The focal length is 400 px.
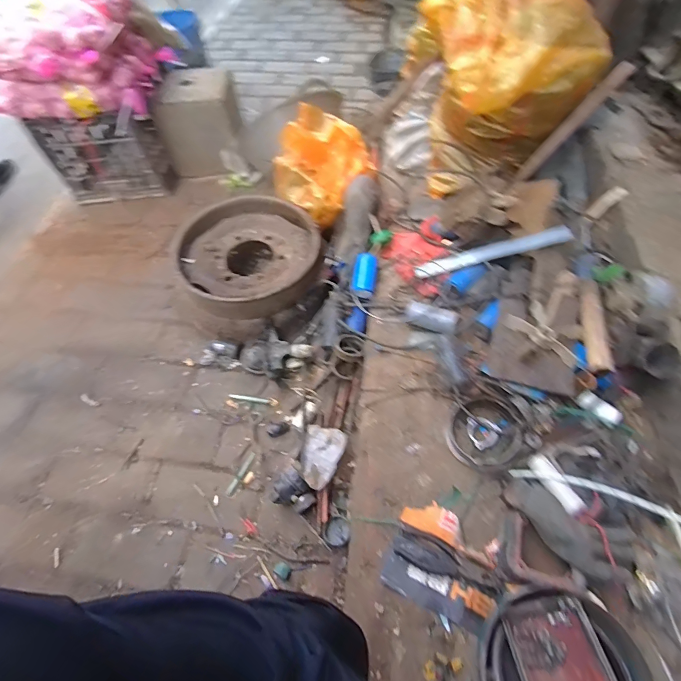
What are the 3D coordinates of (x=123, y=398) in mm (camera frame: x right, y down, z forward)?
(-565, 150, 1035)

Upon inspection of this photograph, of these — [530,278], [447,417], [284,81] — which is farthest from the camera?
[284,81]

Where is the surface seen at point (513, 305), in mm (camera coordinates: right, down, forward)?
(360, -72, 830)

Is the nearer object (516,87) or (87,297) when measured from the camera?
(516,87)

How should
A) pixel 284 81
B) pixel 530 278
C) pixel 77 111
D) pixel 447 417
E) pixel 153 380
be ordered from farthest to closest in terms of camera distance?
pixel 284 81 > pixel 77 111 > pixel 153 380 > pixel 530 278 > pixel 447 417

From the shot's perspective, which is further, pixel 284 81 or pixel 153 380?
pixel 284 81

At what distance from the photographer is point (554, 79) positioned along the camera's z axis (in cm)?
78.5

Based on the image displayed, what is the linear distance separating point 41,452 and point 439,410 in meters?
0.944

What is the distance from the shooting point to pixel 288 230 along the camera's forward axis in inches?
46.35

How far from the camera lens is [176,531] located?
2.760 feet

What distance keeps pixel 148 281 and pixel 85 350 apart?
275 mm

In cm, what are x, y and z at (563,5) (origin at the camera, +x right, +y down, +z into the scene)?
(42.3, -63.7, 75.8)

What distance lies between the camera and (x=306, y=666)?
288 millimetres

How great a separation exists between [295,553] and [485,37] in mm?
1103

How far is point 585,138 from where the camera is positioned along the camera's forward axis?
1043mm

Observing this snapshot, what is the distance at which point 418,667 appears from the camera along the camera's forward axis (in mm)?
564

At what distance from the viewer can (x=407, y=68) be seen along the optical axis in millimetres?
1310

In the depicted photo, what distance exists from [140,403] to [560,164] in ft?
4.117

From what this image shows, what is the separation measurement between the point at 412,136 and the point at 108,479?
125.5 cm

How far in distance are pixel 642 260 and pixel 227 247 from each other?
100.7cm

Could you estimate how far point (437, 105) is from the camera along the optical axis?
113.0cm

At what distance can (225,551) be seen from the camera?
2.662 ft

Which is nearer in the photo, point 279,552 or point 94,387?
point 279,552
